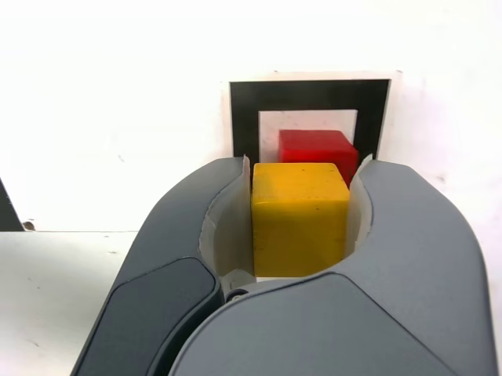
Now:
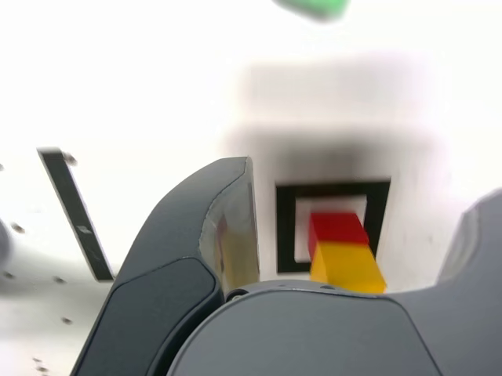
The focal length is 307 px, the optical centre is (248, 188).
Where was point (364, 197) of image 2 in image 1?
[352, 110]
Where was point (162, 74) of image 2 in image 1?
out of view
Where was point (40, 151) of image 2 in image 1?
out of view
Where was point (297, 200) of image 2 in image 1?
[261, 112]
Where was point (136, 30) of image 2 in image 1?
out of view
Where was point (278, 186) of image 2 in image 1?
[233, 89]
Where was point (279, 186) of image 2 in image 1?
[235, 88]
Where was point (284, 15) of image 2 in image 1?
out of view
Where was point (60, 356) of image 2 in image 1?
out of view
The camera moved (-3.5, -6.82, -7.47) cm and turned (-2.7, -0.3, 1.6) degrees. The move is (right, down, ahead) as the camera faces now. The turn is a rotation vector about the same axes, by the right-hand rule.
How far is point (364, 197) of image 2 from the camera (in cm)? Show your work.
Same point in image 1: (352, 110)
Lens distortion: small
Corrected for the turn = (352, 110) rotated by (2.7, 0.3, -1.6) degrees = (353, 91)
Parallax in y = 91 - 197 = -106 px
Pixels from centre = 91 - 188 = -97 px
Depth = (focal length × move down - pixels from centre × move ahead) / parallax = (307 × (-6.82) - (-97) × (-7.47)) / (-106) = (-2093.74 - 724.59) / (-106) = -2818.33 / (-106) = 26.6 cm
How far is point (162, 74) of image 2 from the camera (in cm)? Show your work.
Same point in image 1: out of view, so can't triangulate
Estimated depth ≈ 21.5 cm
